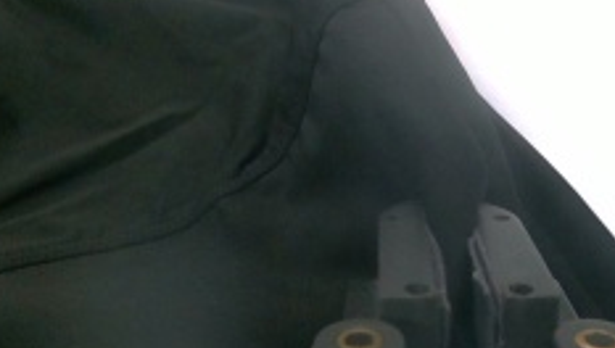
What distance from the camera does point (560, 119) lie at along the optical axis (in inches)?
7.30

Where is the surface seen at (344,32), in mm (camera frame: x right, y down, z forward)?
(11, -40, 167)

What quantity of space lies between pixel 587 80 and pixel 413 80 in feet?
0.28

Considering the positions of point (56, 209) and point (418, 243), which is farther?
point (56, 209)

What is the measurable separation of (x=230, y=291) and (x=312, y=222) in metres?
0.03

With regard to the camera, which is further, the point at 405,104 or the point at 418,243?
the point at 405,104

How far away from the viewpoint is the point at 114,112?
21.1 centimetres

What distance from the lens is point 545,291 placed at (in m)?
0.07

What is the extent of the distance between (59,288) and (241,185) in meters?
0.06

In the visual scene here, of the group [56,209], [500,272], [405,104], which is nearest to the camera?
[500,272]

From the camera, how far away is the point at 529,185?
0.519 feet

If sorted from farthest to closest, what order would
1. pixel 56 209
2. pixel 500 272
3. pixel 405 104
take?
pixel 56 209 → pixel 405 104 → pixel 500 272

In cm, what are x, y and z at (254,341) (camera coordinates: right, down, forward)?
(-1.3, 4.2, 14.5)

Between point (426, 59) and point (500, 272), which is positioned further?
point (426, 59)

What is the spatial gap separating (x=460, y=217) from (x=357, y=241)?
0.05 metres

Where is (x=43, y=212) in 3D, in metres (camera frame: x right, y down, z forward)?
(-0.081, 0.013, 0.193)

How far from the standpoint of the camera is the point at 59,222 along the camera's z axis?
0.616 feet

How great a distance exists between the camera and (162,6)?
0.22 meters

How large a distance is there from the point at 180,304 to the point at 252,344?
0.03 meters

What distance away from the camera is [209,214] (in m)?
0.18

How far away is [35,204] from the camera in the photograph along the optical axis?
196 mm

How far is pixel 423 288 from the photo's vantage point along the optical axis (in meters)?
0.08
